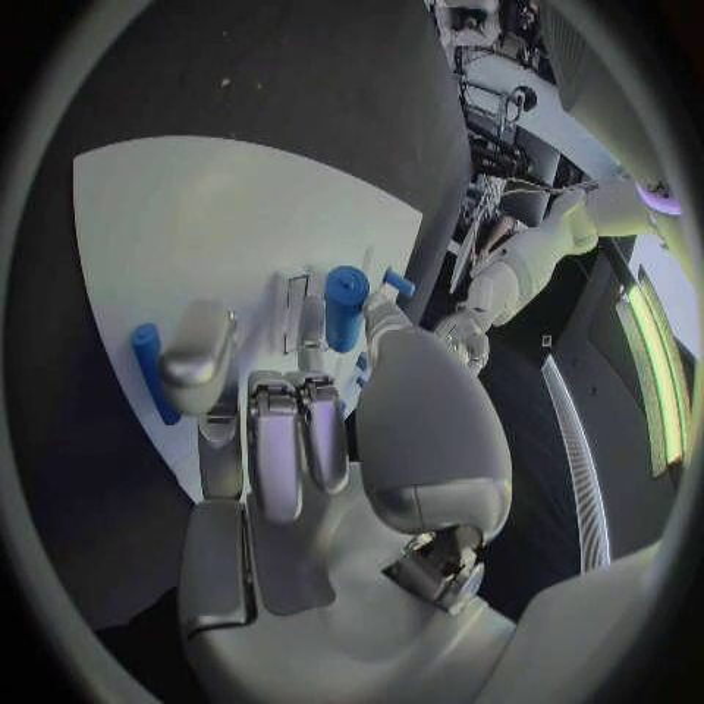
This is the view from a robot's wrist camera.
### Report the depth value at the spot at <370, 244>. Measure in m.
approx. 0.210 m

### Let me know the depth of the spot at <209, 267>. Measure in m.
approx. 0.089 m

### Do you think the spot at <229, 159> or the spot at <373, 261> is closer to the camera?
the spot at <229, 159>

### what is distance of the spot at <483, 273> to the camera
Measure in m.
approx. 0.358 m

